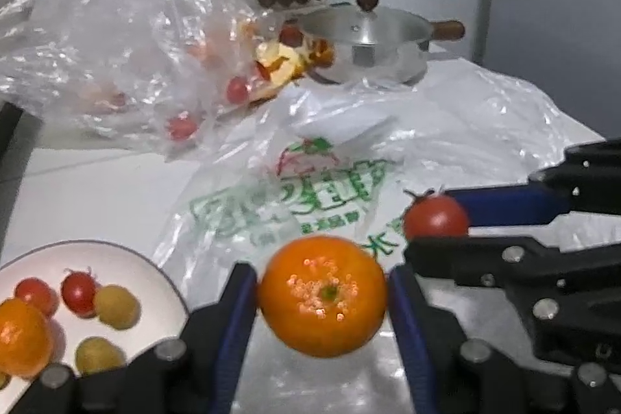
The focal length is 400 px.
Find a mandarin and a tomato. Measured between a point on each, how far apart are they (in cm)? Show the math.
Mandarin: pixel (17, 337), depth: about 15.0 cm
Tomato: pixel (435, 214), depth: about 15.8 cm
Gap in the image plane: about 21.5 cm
Depth gap = 15.8 - 15.0 = 0.8 cm
Total distance = sqrt(gap in the image plane^2 + depth gap^2) = sqrt(21.5^2 + 0.8^2) = 21.5 cm
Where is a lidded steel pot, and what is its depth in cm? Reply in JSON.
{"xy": [368, 48], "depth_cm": 41.9}
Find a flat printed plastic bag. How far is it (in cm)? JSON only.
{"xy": [296, 206], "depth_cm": 29.7}
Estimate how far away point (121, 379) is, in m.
0.07
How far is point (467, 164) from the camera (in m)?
0.31
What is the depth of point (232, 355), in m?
0.09
